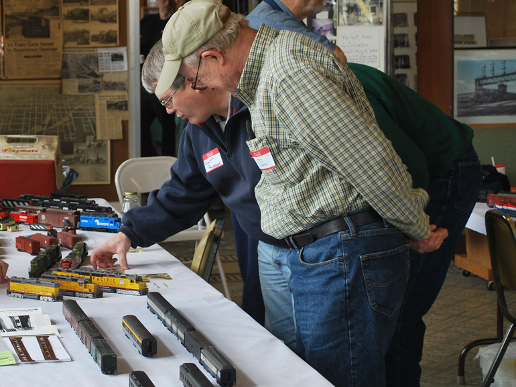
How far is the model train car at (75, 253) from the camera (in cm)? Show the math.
Endpoints: (85, 242), (62, 268)
Actual size ~ 11.8 cm
Size in pixels = sqrt((85 - 62)**2 + (268 - 242)**2) = 35 px
Focal length ~ 730 px
Depth = focal length * actual size / size in pixels = 730 * 11.8 / 35 = 246.1 cm
